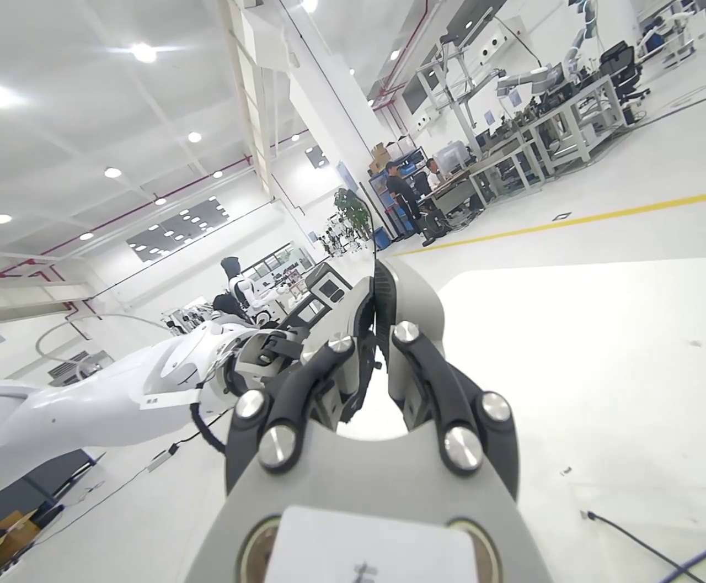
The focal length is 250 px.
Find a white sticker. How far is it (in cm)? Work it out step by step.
Position in the image: (317, 545)
Opposite edges: (274, 544), (472, 544)
Size in pixels = 472 − 274 = 198 px
True size ≈ 3.6 cm
Distance from the camera = focal length × true size ÷ size in pixels = 250 × 3.6 ÷ 198 = 4.5 cm
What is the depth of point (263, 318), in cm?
286.9
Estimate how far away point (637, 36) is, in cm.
407.1
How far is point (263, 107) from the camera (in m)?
5.095
